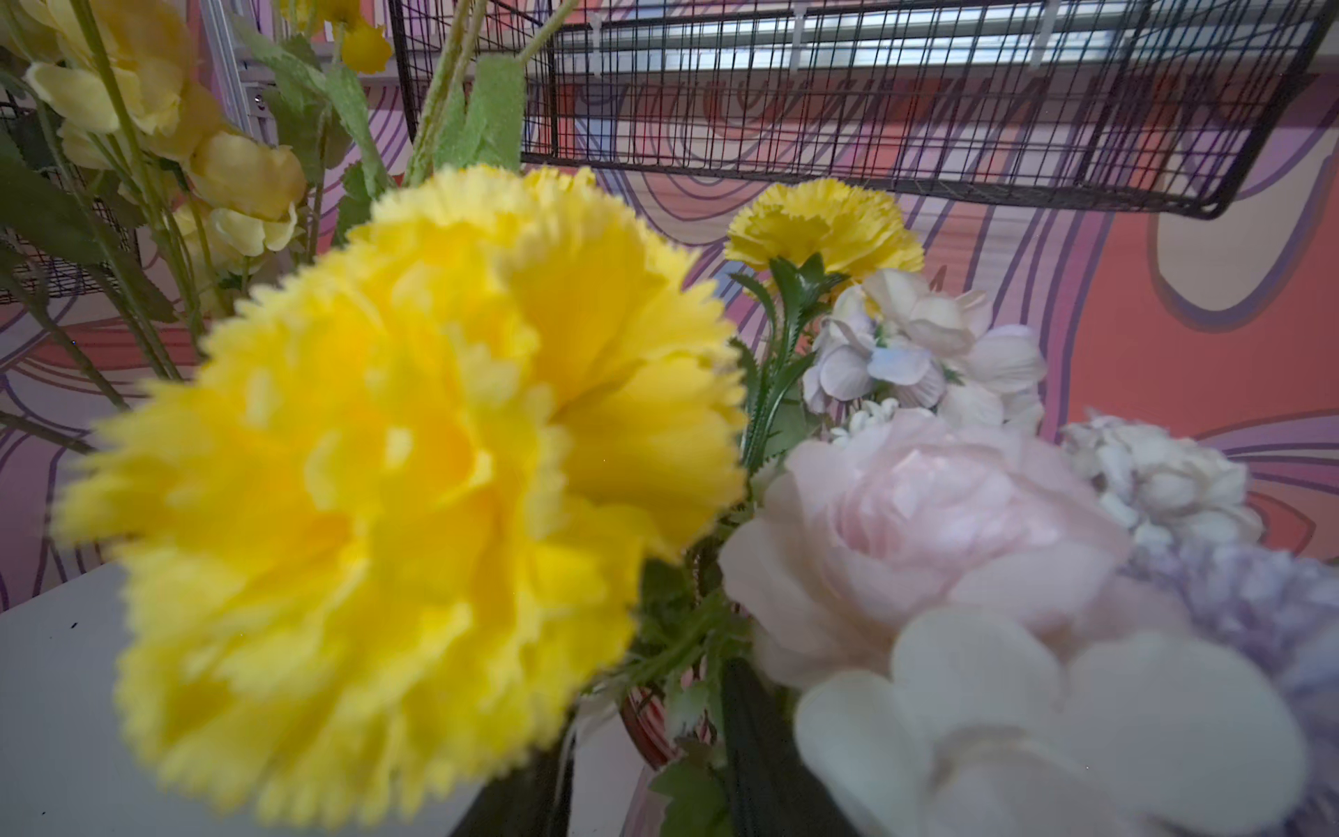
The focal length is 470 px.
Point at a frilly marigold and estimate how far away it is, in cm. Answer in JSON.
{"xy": [834, 219], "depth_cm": 17.4}
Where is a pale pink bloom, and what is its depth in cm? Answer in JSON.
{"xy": [923, 515], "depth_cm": 7.3}
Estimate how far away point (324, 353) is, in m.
0.048
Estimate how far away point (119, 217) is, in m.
0.252
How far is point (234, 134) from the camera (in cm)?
23.5
